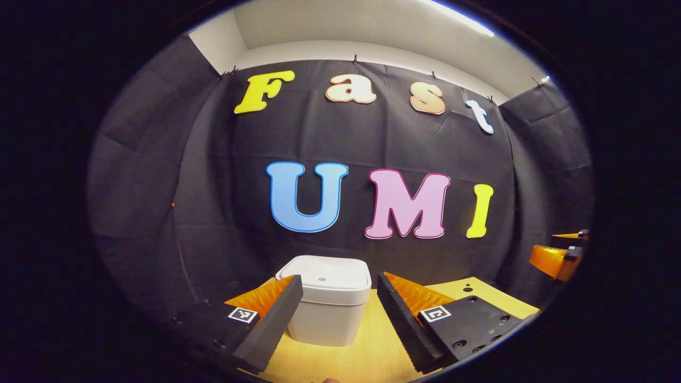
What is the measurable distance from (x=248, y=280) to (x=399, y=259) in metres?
0.78

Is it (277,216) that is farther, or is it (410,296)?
(277,216)

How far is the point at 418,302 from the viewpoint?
80 mm

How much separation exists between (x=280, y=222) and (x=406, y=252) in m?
0.56

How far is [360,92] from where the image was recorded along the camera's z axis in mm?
638

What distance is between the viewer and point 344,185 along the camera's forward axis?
2.144ft

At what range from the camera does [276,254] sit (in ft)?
2.28

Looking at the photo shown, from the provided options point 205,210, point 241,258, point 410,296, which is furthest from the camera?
point 241,258

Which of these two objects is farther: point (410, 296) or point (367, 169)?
point (367, 169)

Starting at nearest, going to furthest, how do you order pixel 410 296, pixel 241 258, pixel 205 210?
1. pixel 410 296
2. pixel 205 210
3. pixel 241 258

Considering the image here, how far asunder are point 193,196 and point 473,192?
1302mm

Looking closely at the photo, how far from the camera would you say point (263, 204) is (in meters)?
0.66

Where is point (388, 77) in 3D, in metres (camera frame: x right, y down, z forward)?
(0.248, -0.694, 0.641)

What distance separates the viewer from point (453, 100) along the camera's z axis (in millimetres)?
619

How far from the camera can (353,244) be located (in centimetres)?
67.5

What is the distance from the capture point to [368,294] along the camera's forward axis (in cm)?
29.8

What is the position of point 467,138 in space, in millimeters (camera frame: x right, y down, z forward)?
(626, -327, 616)

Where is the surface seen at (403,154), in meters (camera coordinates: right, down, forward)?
(0.256, -0.197, 0.641)

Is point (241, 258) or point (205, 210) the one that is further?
point (241, 258)

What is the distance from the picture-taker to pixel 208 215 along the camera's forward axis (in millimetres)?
624

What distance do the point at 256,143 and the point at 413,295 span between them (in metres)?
0.78

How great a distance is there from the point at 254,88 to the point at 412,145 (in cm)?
86.8

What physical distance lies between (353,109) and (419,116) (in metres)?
0.31
